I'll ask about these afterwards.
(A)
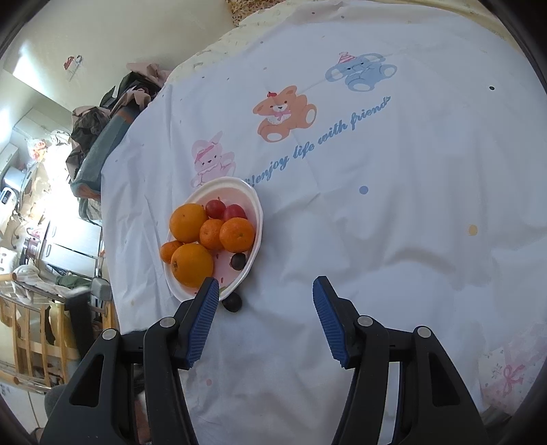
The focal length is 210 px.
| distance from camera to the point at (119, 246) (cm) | 45 |
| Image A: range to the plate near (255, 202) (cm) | 27 |
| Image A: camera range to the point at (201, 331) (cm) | 8 |
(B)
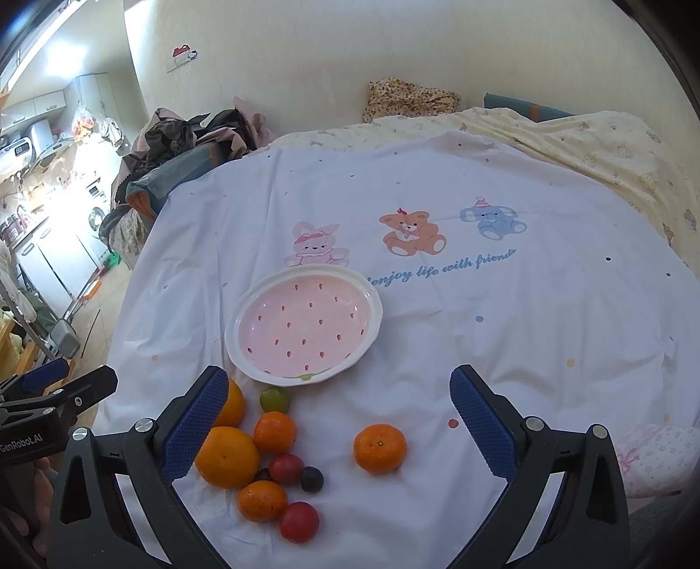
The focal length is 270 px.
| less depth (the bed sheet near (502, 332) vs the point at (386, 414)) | point at (386, 414) |
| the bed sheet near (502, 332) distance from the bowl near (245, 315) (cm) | 33 |
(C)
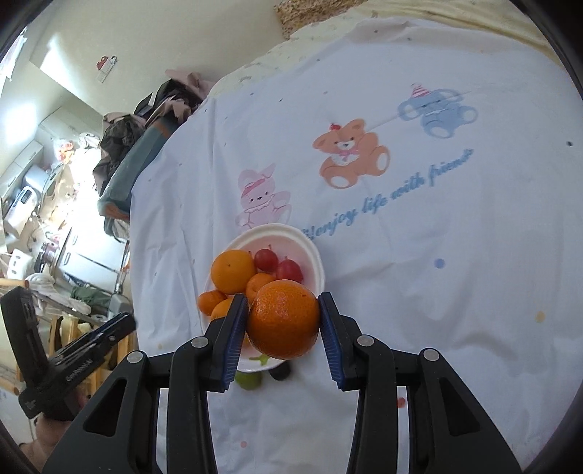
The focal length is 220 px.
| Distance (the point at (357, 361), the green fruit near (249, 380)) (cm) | 21 |
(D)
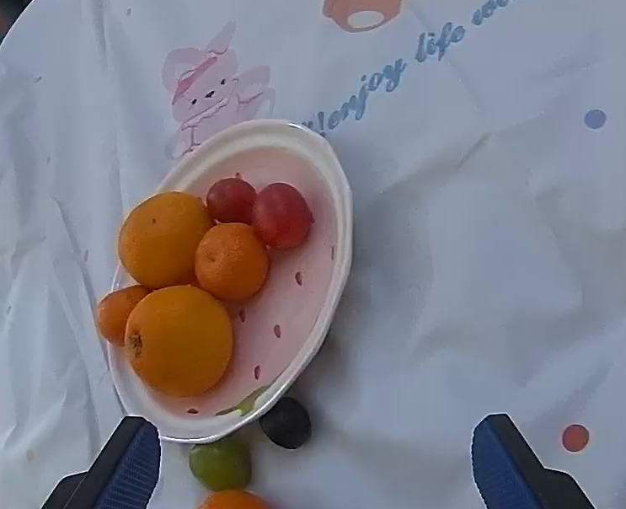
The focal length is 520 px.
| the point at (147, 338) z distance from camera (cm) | 26 |
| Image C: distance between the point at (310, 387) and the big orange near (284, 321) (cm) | 15 |
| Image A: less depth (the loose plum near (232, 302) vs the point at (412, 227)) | point at (412, 227) |
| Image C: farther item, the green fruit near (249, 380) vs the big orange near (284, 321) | green fruit |
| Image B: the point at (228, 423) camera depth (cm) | 23 |
